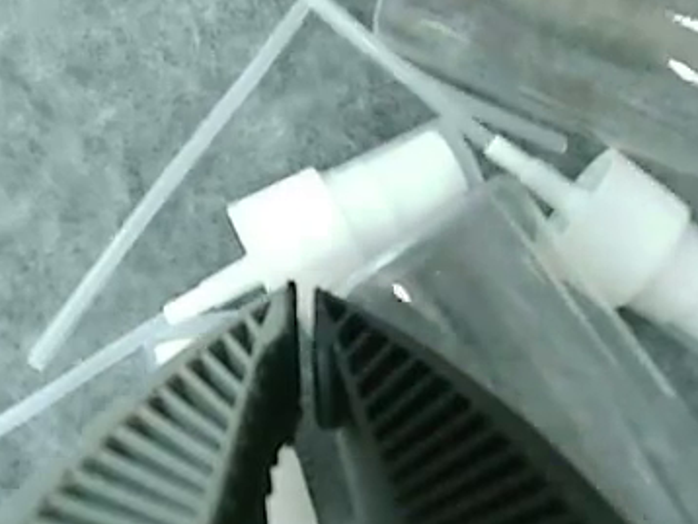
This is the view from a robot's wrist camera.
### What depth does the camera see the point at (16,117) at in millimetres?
Roughly 157 millimetres from the viewpoint.

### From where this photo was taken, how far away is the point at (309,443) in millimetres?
Looks like 142 millimetres.

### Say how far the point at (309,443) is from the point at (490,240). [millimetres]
I'd say 43 millimetres.

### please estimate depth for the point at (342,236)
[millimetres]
Around 141 millimetres.

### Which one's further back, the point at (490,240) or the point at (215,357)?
The point at (490,240) is the more distant one.

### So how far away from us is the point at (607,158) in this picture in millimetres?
It's roughly 144 millimetres from the lens.

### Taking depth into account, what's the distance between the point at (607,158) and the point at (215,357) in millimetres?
My estimate is 72 millimetres.

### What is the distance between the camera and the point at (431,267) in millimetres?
Estimated at 139 millimetres.

